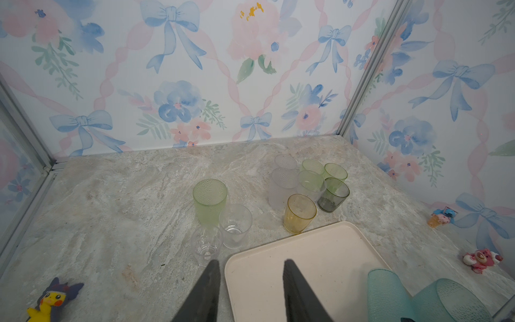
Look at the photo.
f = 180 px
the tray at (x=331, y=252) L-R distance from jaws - right: 20 centimetres
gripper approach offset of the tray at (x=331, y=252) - 25 centimetres
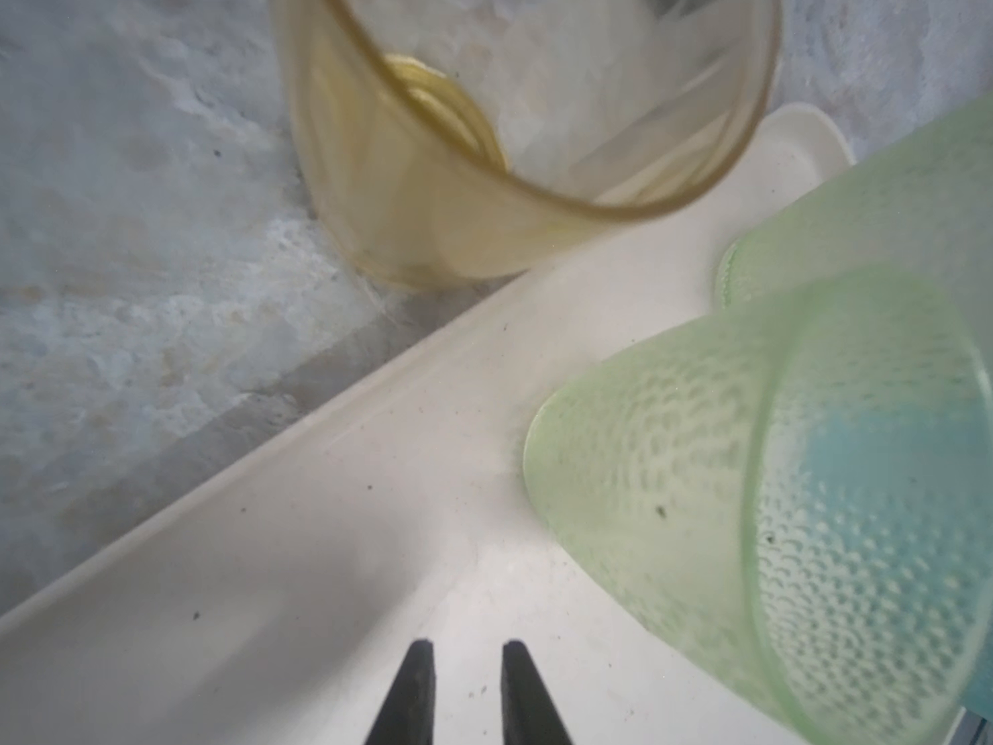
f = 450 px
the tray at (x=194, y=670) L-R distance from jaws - left: 6 centimetres
